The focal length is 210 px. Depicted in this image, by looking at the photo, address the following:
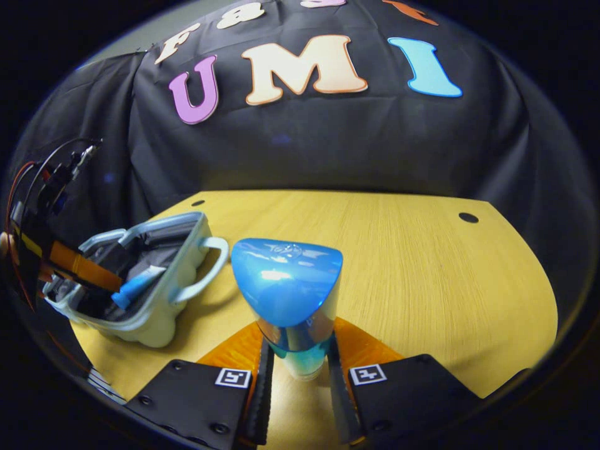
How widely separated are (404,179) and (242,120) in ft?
1.81

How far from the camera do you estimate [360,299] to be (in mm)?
242

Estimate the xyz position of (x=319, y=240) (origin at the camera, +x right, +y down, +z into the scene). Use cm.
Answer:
(3.8, 3.3, 38.6)

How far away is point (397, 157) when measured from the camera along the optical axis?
496mm

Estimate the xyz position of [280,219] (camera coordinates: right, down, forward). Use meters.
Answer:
(-0.048, -0.015, 0.487)

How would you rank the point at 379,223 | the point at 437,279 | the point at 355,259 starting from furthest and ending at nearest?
the point at 379,223, the point at 355,259, the point at 437,279

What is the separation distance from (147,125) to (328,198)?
3.311 feet

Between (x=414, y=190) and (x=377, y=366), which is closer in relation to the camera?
(x=377, y=366)

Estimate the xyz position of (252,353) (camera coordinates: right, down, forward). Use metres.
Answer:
(-0.024, 0.073, 0.080)

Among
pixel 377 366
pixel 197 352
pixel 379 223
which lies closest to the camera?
pixel 377 366

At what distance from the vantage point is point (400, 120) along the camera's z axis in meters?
0.43

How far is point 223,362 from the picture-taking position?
0.225ft

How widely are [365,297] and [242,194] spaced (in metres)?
0.60

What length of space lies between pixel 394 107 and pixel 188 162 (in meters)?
0.81

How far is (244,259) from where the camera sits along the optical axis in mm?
72

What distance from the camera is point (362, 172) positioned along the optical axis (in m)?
0.56

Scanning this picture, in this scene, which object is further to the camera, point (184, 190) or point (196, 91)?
point (184, 190)

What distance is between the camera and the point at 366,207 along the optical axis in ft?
1.60

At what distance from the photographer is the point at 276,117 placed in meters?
0.54

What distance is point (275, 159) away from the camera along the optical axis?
62.4 cm

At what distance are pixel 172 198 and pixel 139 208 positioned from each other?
255 mm

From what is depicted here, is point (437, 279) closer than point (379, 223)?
Yes

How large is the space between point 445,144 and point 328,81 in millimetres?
386
